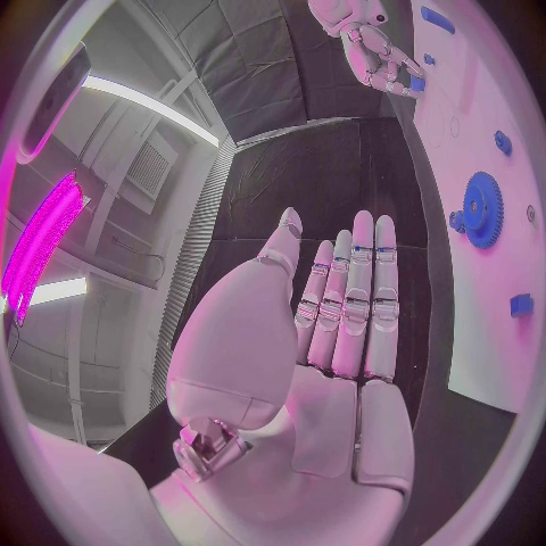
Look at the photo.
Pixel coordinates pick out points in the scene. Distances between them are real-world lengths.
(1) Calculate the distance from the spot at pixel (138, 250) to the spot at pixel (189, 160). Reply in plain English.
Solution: Taking depth into account, the spot at pixel (138, 250) and the spot at pixel (189, 160) are 1.221 metres apart.
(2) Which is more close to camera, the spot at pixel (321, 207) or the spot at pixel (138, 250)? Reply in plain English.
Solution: Of the spot at pixel (321, 207) and the spot at pixel (138, 250), the lower depth value goes to the spot at pixel (321, 207).
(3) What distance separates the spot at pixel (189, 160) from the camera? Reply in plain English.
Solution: Along the camera's viewing axis, the spot at pixel (189, 160) is 1.768 metres out.
